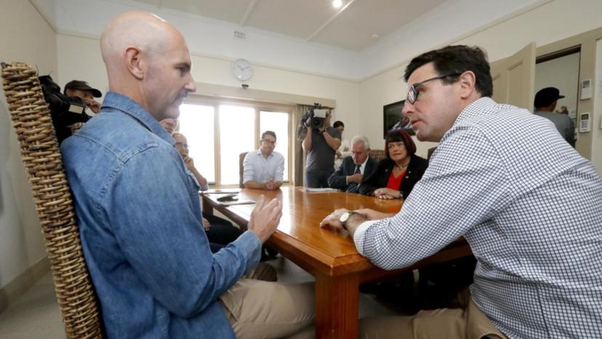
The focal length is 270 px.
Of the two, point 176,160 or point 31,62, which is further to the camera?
point 31,62

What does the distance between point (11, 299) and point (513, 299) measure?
2.71 m

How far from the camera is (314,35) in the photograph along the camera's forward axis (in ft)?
14.5

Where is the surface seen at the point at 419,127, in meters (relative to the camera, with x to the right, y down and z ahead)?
(0.40, -0.14, 0.93)

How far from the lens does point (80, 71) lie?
3.28 meters

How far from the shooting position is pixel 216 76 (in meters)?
4.04

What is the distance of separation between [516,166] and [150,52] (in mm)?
867

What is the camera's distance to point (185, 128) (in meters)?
4.18

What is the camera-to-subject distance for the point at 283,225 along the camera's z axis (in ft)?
3.33

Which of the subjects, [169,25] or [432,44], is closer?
[169,25]

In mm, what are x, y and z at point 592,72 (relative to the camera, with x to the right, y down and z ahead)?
(2531, -842, 2383)

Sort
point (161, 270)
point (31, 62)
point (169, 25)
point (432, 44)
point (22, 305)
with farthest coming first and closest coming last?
1. point (432, 44)
2. point (31, 62)
3. point (22, 305)
4. point (169, 25)
5. point (161, 270)

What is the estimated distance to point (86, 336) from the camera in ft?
1.77

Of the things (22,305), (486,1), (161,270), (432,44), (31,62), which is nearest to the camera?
(161,270)

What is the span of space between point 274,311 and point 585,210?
0.77 meters

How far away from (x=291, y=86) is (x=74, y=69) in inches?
113

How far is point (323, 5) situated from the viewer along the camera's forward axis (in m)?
3.60

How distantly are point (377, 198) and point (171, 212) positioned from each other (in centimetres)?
152

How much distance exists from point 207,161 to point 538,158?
4.34 metres

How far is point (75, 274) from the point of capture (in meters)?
0.52

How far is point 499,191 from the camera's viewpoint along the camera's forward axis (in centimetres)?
60

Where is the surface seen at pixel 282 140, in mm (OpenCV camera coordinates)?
(-333, -516, 4938)

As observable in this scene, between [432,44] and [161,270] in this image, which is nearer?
[161,270]
